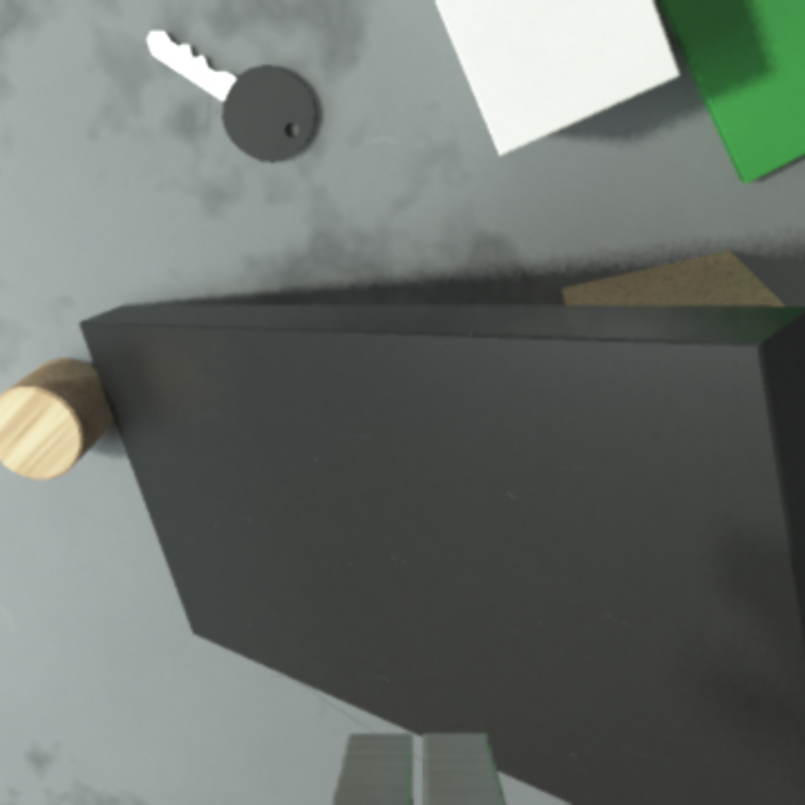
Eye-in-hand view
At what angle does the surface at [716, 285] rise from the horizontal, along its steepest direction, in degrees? 90
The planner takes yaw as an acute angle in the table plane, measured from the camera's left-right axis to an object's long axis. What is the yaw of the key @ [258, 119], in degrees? 24
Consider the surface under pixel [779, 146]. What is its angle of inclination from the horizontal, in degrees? 0
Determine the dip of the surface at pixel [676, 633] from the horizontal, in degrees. 42
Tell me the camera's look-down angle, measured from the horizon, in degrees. 70
